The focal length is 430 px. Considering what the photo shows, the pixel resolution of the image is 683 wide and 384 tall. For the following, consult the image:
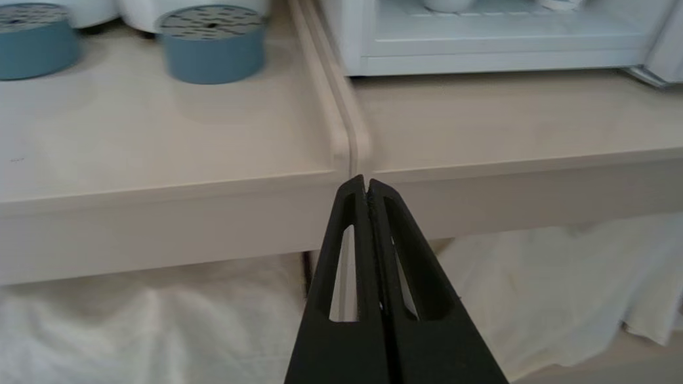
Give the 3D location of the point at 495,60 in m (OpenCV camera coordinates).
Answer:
(0.167, -0.143, 0.475)

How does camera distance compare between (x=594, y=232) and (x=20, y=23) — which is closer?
(x=20, y=23)

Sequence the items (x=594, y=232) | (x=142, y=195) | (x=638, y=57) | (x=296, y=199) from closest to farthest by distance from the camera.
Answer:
(x=142, y=195)
(x=296, y=199)
(x=638, y=57)
(x=594, y=232)

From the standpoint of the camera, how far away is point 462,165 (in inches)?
14.65

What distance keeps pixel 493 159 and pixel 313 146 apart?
0.159m

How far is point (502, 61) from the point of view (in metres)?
0.477

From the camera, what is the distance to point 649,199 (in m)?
0.450

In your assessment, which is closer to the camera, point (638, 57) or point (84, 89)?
point (84, 89)

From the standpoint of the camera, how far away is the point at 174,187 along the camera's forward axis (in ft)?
1.104

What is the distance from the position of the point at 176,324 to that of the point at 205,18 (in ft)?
1.342

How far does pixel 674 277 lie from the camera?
713mm

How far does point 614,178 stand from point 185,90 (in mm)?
443

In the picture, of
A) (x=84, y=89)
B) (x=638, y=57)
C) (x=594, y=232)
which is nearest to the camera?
(x=84, y=89)

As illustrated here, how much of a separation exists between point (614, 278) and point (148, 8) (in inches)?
30.86

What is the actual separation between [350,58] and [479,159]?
173 mm

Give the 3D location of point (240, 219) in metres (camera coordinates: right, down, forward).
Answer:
(-0.091, 0.024, 0.376)

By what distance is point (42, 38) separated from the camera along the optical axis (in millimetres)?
463

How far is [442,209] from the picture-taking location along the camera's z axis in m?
0.406

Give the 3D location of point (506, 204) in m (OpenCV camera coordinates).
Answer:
(0.157, 0.012, 0.414)

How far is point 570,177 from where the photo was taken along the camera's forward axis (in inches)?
16.00

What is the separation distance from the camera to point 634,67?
1.684 ft

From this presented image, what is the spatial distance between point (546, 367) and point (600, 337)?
0.351 ft
